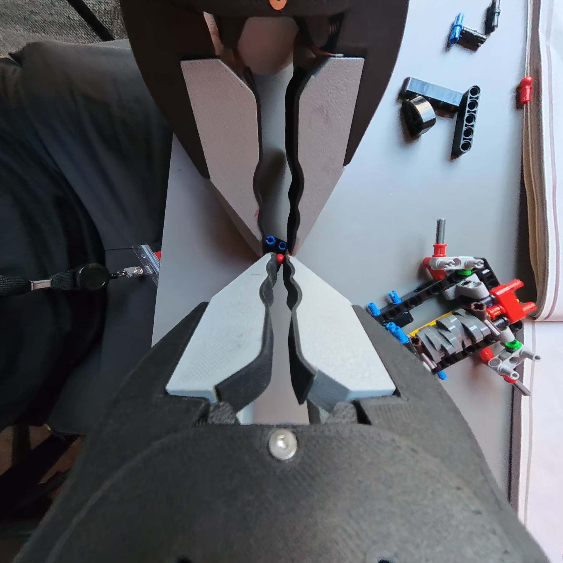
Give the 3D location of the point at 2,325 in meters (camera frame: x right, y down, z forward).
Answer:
(-0.225, 0.036, 0.190)

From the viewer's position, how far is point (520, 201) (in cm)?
15.8

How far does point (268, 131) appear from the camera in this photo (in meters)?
0.160

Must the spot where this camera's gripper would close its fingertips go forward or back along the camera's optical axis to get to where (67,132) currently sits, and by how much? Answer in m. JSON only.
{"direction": "forward", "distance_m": 0.112}

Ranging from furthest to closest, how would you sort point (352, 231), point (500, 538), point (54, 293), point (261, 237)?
point (54, 293), point (352, 231), point (261, 237), point (500, 538)

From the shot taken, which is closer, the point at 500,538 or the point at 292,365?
the point at 500,538

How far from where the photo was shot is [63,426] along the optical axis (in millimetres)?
297

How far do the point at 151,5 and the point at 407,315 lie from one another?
18.6cm

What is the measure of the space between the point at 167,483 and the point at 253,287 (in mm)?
71

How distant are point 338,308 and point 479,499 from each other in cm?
5.9

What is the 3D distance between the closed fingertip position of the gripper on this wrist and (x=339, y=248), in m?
0.044

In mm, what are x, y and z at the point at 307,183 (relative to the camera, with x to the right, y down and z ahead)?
(13, -49, 118)

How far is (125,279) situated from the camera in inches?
11.38

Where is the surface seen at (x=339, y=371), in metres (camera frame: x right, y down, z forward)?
(0.017, 0.026, 0.069)

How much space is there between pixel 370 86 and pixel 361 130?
15mm

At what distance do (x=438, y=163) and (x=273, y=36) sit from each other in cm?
12.7

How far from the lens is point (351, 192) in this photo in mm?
162

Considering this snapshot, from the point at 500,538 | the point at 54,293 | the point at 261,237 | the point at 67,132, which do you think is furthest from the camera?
the point at 67,132

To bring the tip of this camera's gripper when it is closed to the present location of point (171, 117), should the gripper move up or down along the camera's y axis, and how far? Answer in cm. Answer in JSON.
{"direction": "up", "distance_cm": 4.9}

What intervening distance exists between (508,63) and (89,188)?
0.390 m

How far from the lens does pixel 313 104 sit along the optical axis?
9.5 cm

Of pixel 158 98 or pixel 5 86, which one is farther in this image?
pixel 5 86

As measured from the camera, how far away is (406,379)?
2.65 inches

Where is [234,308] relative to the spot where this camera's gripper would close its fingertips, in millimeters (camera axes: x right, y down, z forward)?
(-18, 25, -59)

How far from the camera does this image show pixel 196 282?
0.566 ft

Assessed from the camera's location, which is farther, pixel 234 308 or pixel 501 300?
pixel 501 300

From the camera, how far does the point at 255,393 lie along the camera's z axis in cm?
7.3
